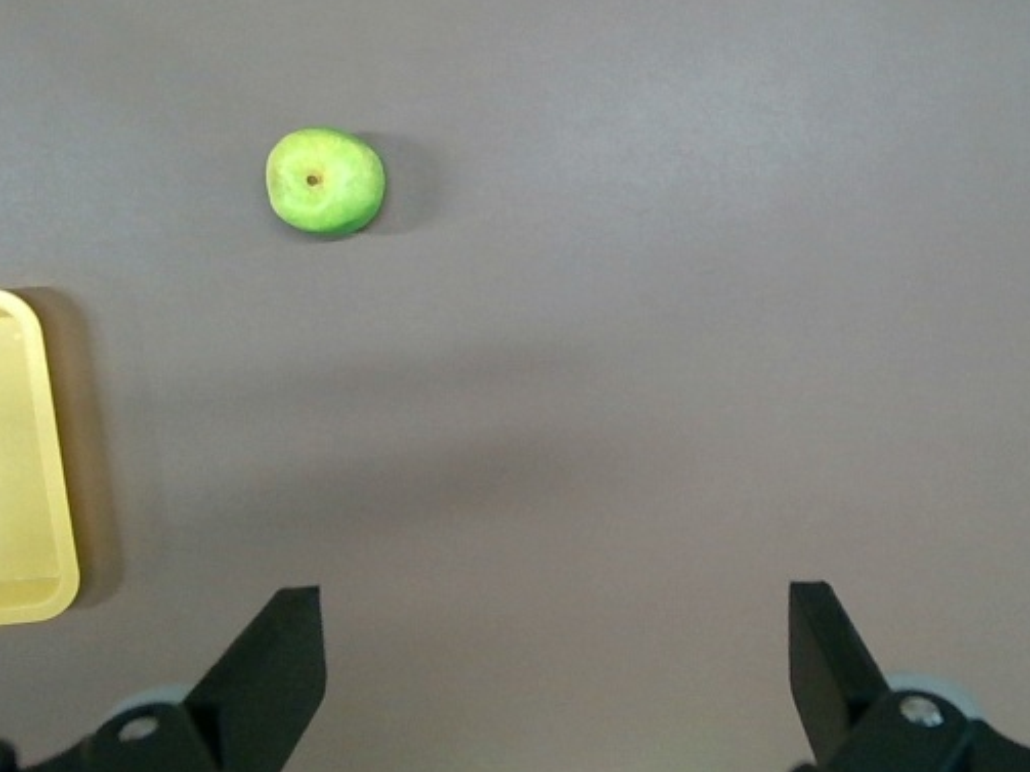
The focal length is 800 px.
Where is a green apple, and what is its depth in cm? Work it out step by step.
Location: (324, 175)
Opposite edges: (267, 181), (385, 181)
Apparent size = 385 - 267 = 118 px
Physical size ~ 8.1 cm
Distance from the camera = focal length * physical size / apparent size = 800 * 8.1 / 118 = 54.9 cm
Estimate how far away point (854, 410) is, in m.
0.66
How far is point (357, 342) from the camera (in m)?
0.63
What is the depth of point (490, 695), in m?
0.67
